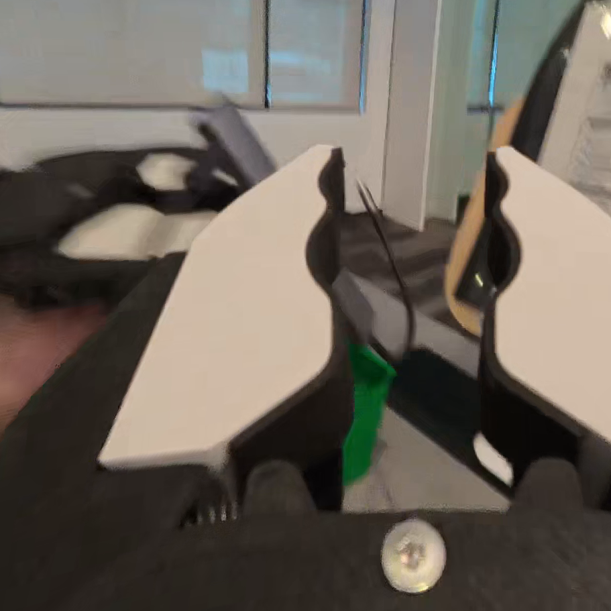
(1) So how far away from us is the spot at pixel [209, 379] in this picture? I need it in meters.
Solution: 0.079 meters
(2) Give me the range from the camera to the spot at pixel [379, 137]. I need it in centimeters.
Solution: 367.9 centimeters
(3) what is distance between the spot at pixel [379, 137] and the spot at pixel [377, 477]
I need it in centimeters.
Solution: 346.6 centimeters
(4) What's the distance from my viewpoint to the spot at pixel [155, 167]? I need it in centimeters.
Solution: 25.6 centimeters
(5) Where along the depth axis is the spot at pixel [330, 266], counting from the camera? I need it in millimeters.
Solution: 109 millimeters
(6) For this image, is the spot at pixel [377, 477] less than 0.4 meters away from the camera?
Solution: no
